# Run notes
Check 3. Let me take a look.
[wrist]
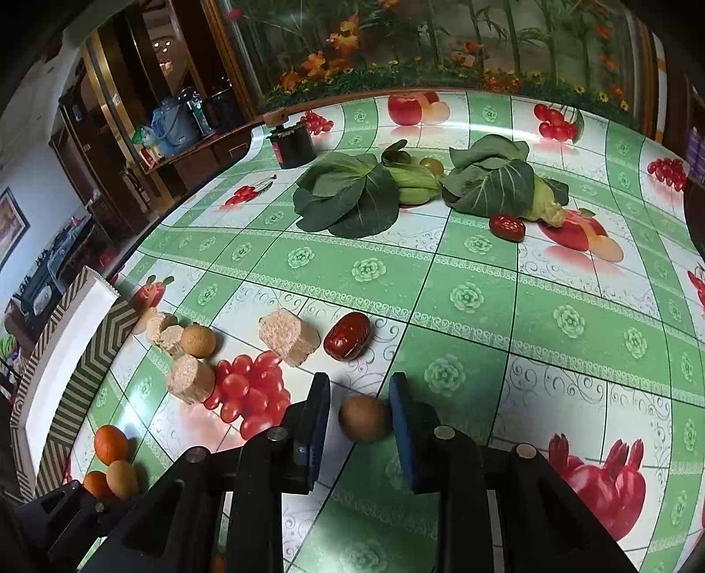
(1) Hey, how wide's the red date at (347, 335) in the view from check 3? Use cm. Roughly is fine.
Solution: 2 cm
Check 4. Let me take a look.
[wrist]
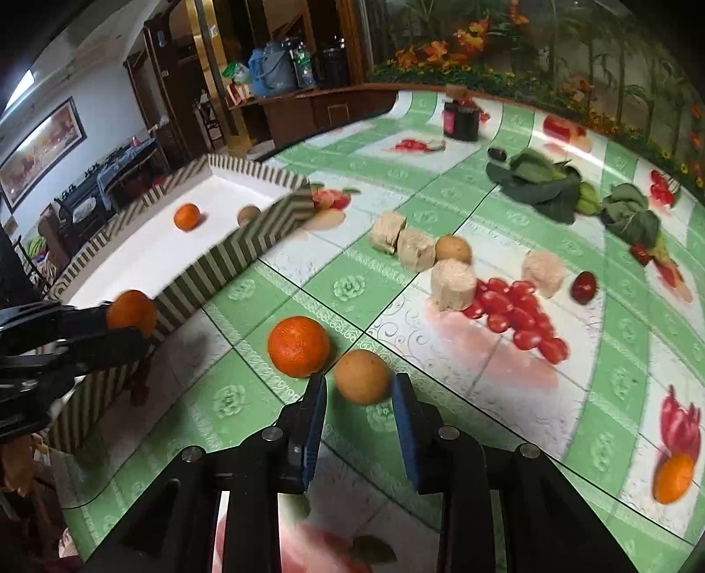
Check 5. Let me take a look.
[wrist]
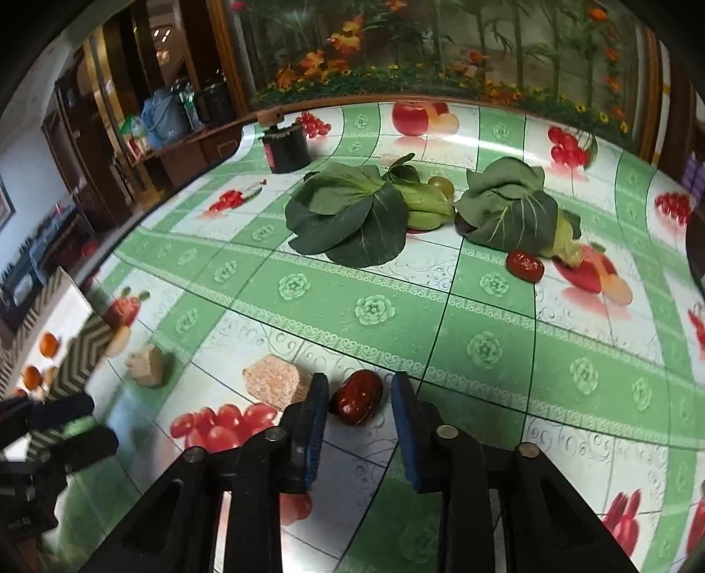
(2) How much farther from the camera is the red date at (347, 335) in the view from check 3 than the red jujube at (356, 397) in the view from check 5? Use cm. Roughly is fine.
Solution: 2 cm
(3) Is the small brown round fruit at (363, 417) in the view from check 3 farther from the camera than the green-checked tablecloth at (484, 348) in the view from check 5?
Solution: no
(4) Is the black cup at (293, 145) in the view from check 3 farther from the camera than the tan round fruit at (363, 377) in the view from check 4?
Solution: yes
